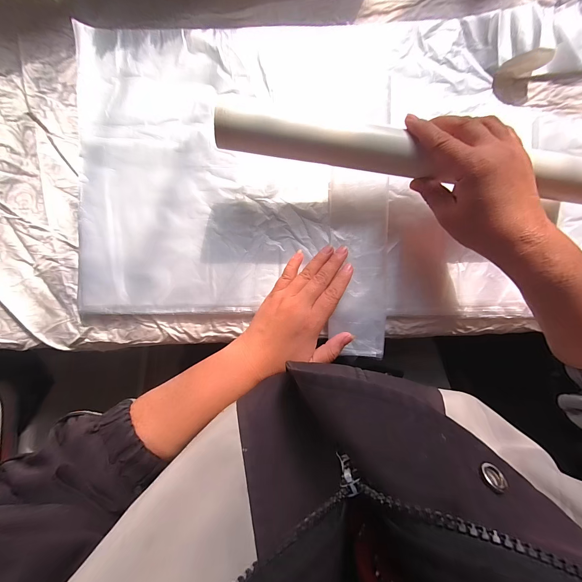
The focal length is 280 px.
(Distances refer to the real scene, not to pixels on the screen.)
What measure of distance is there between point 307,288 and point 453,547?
20.6 cm

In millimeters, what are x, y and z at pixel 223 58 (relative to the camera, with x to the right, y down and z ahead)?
(-74, -255, 303)

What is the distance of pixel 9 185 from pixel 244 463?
39.2 cm

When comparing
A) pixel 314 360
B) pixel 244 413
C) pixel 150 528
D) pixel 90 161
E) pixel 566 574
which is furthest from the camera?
pixel 90 161

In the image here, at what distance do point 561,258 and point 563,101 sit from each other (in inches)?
9.09

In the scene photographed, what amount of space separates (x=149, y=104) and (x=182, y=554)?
0.39 m

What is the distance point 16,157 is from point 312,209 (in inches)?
13.25

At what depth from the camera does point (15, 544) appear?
0.469 feet

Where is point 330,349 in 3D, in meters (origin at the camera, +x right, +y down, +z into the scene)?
(0.038, 0.056, 0.262)

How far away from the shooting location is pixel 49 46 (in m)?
0.31

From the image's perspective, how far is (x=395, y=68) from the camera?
30.1cm

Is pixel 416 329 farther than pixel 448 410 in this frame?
Yes

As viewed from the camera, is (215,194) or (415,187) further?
(215,194)

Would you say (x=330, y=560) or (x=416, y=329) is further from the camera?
(x=416, y=329)

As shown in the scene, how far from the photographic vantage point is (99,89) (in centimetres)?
30.4

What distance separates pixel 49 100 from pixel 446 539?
0.49 metres

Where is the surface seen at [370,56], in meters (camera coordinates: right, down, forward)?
(0.087, -0.255, 0.302)

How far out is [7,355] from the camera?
0.41 meters

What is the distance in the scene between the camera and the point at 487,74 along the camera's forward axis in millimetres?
295

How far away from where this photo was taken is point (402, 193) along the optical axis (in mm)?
306

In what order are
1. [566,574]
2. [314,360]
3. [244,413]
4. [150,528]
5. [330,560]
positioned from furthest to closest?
1. [314,360]
2. [244,413]
3. [150,528]
4. [330,560]
5. [566,574]

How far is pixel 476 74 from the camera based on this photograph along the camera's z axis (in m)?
0.30

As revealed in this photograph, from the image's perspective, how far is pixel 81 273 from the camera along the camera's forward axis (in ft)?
1.00
